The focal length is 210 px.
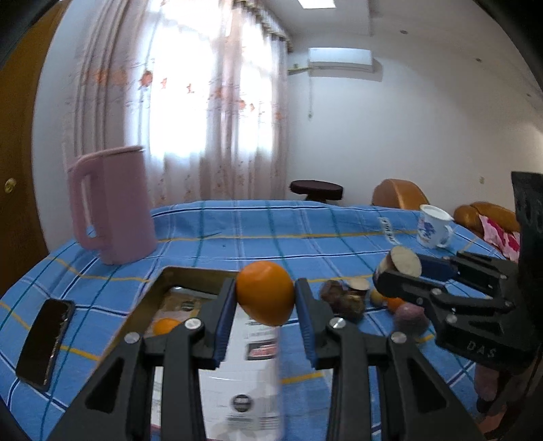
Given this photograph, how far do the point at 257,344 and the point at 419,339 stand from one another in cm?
20.8

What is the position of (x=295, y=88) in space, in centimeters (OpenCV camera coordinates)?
(39.5, -188.0, 222.8)

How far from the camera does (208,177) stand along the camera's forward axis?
1413mm

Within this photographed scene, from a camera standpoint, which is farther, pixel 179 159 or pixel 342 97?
pixel 342 97

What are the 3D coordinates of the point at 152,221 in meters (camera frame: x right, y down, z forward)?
(-0.235, -0.023, 0.389)

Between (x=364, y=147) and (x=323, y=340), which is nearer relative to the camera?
(x=323, y=340)

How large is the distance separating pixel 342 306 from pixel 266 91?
2.256 metres

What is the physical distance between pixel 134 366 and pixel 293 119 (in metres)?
2.816

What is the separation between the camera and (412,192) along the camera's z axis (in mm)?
1251

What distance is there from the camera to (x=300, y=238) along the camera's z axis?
0.450 metres

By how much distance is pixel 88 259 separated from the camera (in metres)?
0.304

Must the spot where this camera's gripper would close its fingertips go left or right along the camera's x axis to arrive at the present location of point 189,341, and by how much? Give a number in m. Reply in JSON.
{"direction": "left", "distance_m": 0.028}

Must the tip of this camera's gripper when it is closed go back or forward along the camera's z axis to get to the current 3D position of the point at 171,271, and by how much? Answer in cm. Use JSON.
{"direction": "forward", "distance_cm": 12.3}

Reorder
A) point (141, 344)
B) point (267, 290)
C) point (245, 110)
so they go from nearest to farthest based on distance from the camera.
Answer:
1. point (141, 344)
2. point (267, 290)
3. point (245, 110)

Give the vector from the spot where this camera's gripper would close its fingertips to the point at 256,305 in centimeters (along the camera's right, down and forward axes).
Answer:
(-0.5, 0.4, -2.5)

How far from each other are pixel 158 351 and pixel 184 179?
1.282 metres

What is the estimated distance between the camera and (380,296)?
0.246 m

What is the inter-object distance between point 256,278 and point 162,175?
116.3 centimetres

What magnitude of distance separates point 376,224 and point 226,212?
0.381m

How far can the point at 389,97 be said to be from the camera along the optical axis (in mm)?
1801

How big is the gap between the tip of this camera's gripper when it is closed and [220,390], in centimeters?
11.7

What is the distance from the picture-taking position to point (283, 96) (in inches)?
83.33

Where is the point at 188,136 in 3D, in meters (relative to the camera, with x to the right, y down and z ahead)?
(-0.489, -0.611, 1.157)

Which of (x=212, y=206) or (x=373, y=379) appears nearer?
(x=373, y=379)

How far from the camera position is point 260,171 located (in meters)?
2.125

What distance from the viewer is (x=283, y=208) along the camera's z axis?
491 millimetres

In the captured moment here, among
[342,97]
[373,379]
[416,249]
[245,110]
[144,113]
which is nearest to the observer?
[373,379]
